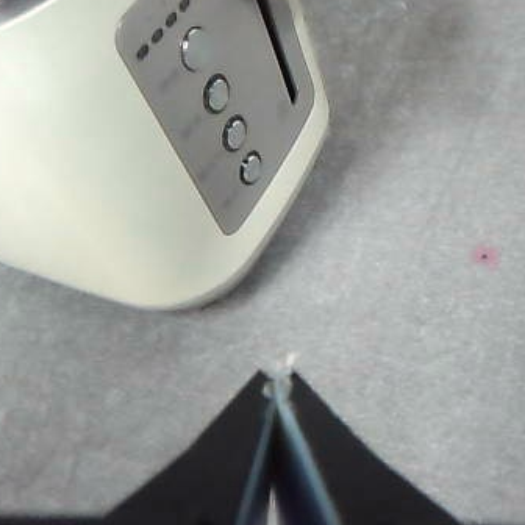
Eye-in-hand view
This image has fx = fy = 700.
The toaster is located five inches from the end effector's fingertips.
The lateral offset of the button at [216, 92] from the gripper fingertips is one inch to the left.
Measured along the approach axis, the fingertips are short of the button at [216, 92] by five inches.
